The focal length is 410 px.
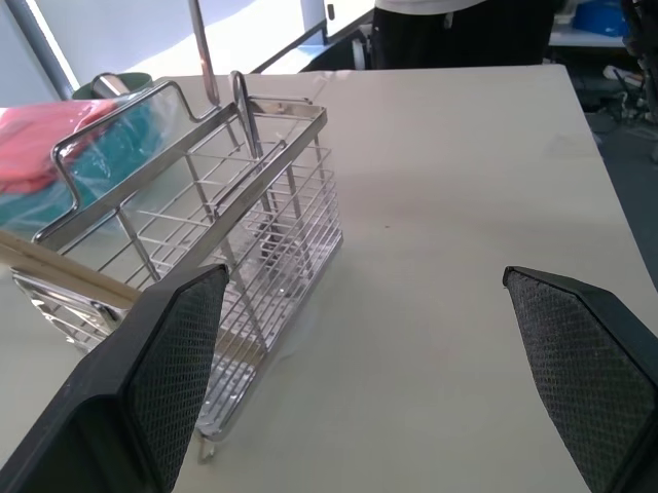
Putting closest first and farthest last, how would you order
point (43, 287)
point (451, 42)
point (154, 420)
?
1. point (154, 420)
2. point (43, 287)
3. point (451, 42)

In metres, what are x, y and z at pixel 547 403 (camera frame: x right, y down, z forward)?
(0.046, 0.032, 0.085)

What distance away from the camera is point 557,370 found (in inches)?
3.18

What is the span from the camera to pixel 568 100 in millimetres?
547

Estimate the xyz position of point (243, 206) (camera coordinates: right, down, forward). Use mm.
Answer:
(-46, -23, 217)

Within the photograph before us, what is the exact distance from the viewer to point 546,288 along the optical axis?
0.085m

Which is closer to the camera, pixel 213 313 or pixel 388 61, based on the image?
pixel 213 313

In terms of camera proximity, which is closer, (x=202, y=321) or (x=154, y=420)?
(x=154, y=420)

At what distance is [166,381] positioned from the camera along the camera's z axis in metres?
0.067

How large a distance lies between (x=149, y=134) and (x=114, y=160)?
6.7 cm

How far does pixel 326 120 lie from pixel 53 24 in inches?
35.27

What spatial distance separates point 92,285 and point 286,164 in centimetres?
12.5

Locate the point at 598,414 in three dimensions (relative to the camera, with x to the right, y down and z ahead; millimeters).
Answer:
(46, 28, 68)

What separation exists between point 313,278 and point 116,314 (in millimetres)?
177

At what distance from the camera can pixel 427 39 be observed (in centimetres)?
82.2

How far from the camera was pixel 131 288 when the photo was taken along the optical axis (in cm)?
21.1

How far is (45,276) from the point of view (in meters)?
0.184

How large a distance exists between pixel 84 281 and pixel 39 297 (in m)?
0.024

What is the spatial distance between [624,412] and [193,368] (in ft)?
0.240

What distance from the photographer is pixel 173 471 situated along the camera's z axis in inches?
2.73

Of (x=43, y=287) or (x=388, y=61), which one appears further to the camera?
(x=388, y=61)

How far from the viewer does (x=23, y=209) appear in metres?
0.412

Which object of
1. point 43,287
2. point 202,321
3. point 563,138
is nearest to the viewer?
point 202,321
